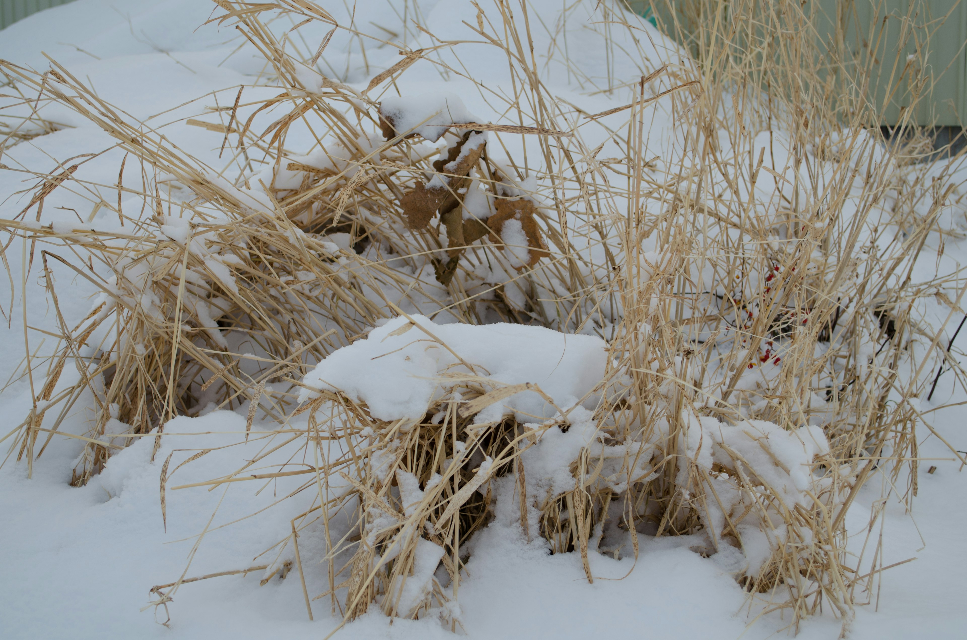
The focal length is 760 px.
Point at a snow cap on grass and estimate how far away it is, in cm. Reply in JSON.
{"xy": [444, 347], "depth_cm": 83.7}
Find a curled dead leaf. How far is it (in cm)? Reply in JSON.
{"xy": [443, 182], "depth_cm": 104.2}
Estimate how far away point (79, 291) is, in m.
1.214
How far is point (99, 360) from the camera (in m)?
1.097
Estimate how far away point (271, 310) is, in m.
1.147
